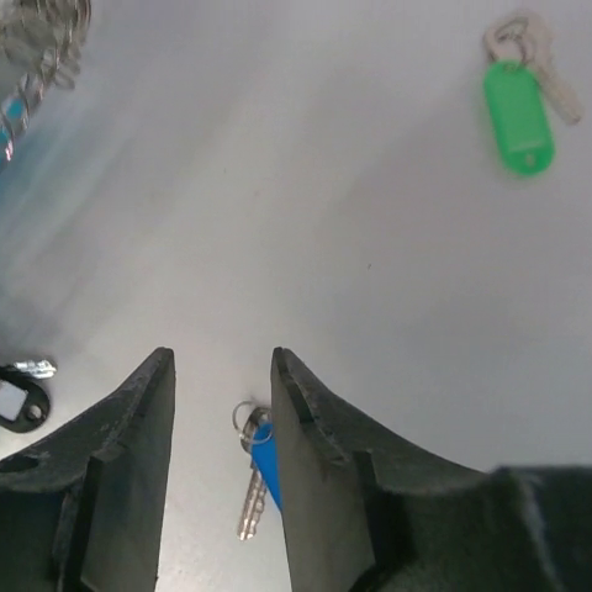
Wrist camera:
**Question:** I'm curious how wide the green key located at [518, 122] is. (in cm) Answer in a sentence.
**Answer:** The green key located at [518, 122] is approximately 2.1 cm in width.

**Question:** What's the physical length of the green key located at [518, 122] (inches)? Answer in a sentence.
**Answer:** Tip to tip, the green key located at [518, 122] measures about 1.9 in.

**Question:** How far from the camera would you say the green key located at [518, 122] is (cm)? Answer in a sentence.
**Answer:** The depth of the green key located at [518, 122] is 21.0 cm.

